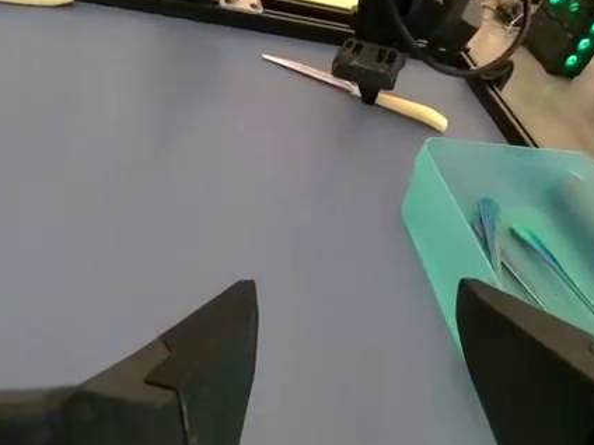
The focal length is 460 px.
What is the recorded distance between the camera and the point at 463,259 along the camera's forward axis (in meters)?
0.307

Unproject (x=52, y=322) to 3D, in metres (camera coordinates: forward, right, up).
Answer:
(0.257, -0.137, -0.056)

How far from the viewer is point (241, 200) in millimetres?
355

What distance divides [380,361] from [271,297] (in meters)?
0.082

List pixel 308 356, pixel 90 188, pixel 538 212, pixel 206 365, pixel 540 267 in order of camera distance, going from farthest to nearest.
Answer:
1. pixel 538 212
2. pixel 540 267
3. pixel 90 188
4. pixel 308 356
5. pixel 206 365

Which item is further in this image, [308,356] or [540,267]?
[540,267]

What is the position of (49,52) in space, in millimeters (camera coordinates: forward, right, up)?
(419, -223, 154)

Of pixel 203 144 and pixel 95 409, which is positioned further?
pixel 203 144

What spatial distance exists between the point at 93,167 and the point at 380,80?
249mm

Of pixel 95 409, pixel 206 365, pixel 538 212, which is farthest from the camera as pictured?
pixel 538 212

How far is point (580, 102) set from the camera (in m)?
2.782

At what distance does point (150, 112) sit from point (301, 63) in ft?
0.654

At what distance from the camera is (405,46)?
42.2cm

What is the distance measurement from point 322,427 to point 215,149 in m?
0.237

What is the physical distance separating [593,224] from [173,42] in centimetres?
44.8

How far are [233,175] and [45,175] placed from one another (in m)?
0.134

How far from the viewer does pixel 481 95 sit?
0.569m

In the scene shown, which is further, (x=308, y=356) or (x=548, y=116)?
(x=548, y=116)

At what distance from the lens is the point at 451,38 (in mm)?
417

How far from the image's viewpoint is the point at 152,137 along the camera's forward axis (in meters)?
0.378

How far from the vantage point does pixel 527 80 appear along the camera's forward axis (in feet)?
9.265

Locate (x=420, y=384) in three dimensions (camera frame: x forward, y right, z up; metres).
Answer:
(0.286, 0.079, -0.103)

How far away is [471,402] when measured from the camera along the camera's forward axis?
0.937 feet
